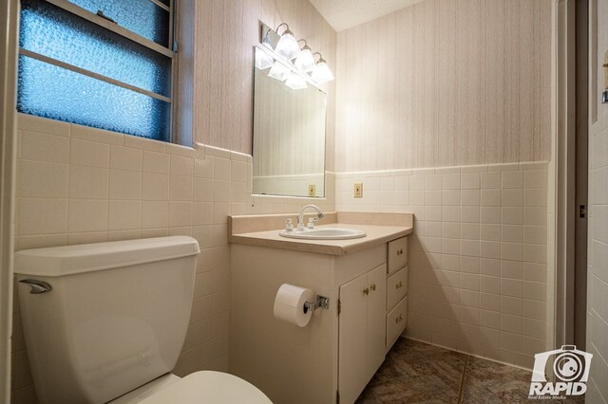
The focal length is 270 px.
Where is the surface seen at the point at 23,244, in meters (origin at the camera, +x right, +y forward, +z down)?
(-0.81, 0.78, 0.12)

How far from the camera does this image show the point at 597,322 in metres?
0.94

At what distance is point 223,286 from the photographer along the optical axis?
135 centimetres

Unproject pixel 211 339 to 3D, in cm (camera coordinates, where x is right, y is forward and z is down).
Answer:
(-44, 130, 66)

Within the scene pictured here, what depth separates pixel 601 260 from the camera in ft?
2.97

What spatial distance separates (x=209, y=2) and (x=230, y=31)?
0.15 m

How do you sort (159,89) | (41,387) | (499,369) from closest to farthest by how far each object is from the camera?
1. (41,387)
2. (159,89)
3. (499,369)

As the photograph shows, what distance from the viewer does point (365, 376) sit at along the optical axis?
4.31 feet

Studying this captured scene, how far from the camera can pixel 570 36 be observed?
1.38 m

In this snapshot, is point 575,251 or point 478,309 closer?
point 575,251

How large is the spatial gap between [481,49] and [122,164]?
214 cm

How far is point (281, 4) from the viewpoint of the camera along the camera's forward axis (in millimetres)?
1752

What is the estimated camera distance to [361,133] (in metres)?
2.18

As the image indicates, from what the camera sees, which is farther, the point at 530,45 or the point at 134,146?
the point at 530,45

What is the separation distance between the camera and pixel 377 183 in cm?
210

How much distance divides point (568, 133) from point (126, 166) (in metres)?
2.04

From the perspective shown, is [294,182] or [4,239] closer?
[4,239]

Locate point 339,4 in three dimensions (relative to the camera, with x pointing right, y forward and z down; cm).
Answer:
(26, 200, -146)

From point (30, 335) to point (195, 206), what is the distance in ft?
2.14

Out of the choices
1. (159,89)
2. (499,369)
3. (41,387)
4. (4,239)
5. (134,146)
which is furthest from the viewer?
(499,369)

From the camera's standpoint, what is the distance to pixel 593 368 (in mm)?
973

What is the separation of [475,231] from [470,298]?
0.43 meters

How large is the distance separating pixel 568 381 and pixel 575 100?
1.46m
